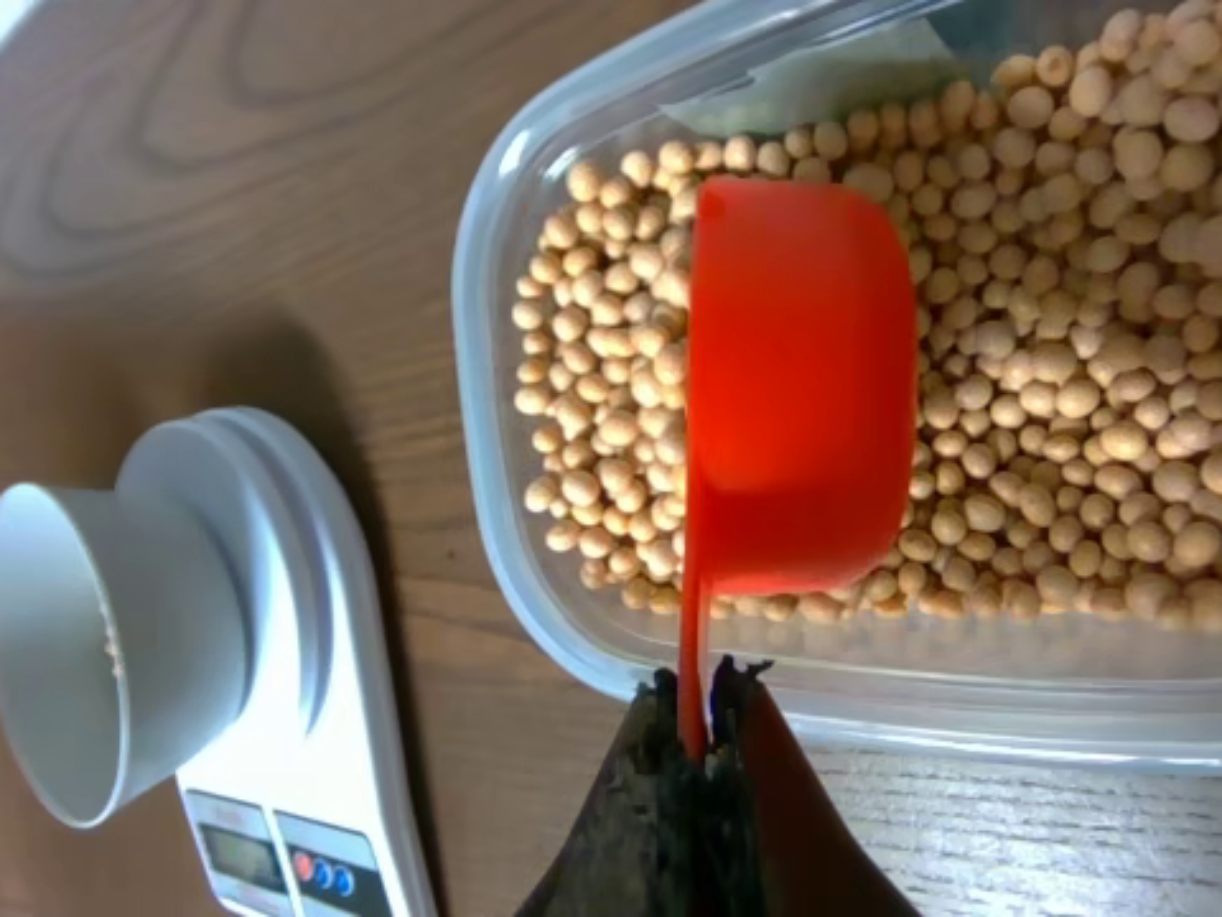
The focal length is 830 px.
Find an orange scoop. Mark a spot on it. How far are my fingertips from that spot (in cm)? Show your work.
Where the fingertips would meet: pixel (675, 758), depth ≈ 9.5 cm
Orange scoop: pixel (800, 383), depth ≈ 10.1 cm
Ahead = object depth - fingertip depth = 10.1 - 9.5 = 0.6 cm
Right of the fingertips ≈ 1.5 cm
Down from the fingertips ≈ -4.3 cm
Straight-line distance = √(ahead² + right² + down²) = √(0.6² + 1.5² + (-4.3)²) = 4.6 cm
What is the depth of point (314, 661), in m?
0.285
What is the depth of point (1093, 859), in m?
0.177
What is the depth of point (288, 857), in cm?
33.2
